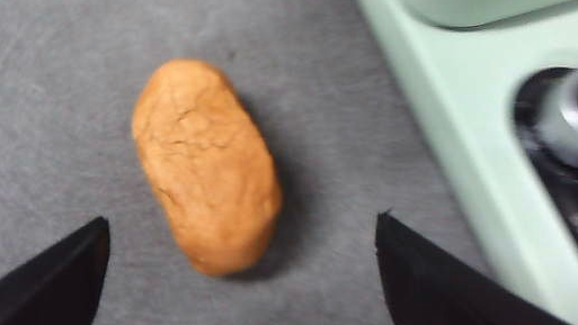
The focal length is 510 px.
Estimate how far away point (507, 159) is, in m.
0.18
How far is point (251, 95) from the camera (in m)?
0.26
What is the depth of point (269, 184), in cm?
19.7
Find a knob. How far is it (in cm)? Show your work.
Location: (565, 123)
Edge pixels: (564, 75), (564, 163)
Apparent size = 163 − 75 = 88 px
Actual size ≈ 3.1 cm
Distance = focal length × actual size ÷ apparent size = 510 × 3.1 ÷ 88 = 18.0 cm
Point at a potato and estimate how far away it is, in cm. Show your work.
Location: (206, 162)
Edge pixels: (162, 65), (253, 264)
Apparent size = √((253 − 162)² + (264 − 65)²) = 219 px
Actual size ≈ 9.0 cm
Distance = focal length × actual size ÷ apparent size = 510 × 9.0 ÷ 219 = 21.0 cm
